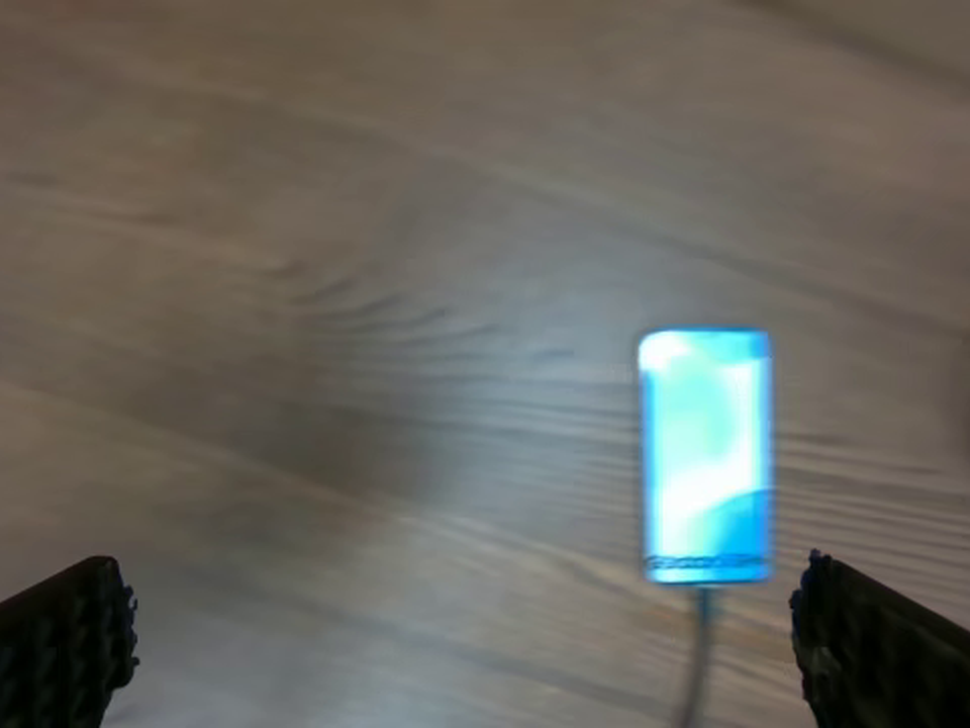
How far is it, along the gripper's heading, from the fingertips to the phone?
10.6 in from the fingertips.
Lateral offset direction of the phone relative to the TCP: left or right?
Pretty sure it's right.
